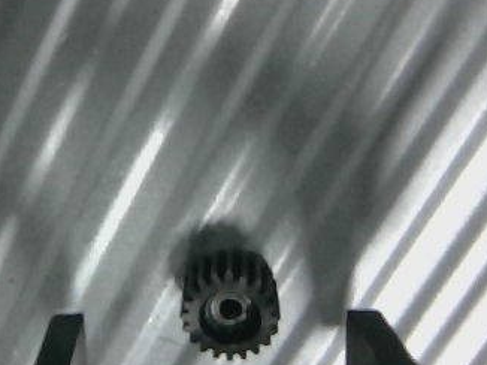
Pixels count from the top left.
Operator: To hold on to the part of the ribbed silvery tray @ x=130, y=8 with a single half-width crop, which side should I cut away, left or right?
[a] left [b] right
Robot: b
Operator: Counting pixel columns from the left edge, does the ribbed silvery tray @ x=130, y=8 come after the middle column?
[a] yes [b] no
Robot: b
